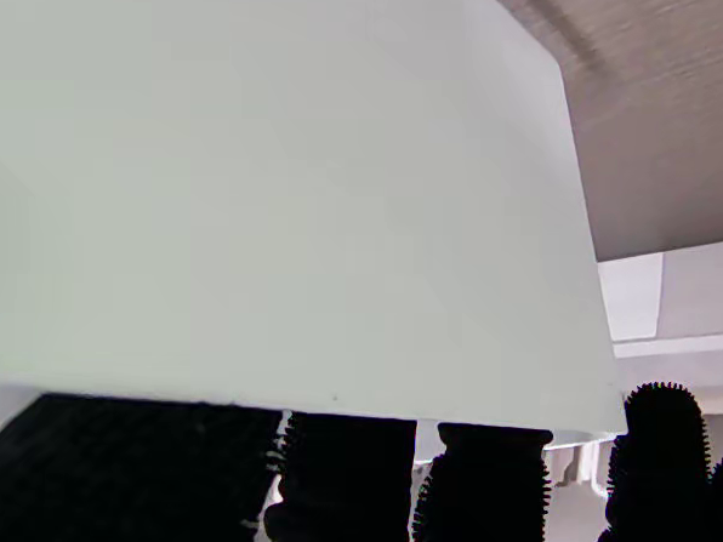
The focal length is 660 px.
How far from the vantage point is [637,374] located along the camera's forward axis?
0.368 m

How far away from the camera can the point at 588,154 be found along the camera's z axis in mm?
289

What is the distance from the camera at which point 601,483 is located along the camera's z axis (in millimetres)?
353

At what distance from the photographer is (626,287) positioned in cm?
39.9

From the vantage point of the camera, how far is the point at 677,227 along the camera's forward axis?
354 millimetres

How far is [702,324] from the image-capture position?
35.3 cm

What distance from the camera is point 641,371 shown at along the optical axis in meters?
0.368

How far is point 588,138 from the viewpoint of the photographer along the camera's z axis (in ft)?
0.902
